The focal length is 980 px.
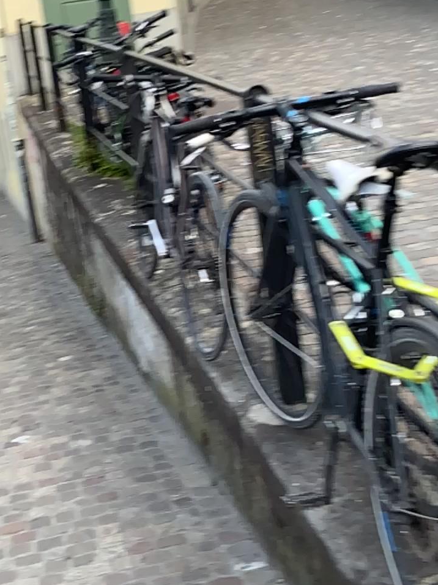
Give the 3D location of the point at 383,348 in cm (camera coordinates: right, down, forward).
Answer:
(35, 12, 214)

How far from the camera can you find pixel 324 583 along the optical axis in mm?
2482

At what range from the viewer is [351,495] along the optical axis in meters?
2.49

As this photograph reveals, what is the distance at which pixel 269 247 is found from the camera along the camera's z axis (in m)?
2.69

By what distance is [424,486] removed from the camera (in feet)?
6.63

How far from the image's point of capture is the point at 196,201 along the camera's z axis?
11.2ft

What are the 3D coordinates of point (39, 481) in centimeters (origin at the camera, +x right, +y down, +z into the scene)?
(-76, 80, 416)

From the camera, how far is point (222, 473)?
3941mm

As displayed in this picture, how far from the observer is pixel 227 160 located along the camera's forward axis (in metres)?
2.92

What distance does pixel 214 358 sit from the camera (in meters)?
3.49

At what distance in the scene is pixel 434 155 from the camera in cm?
222
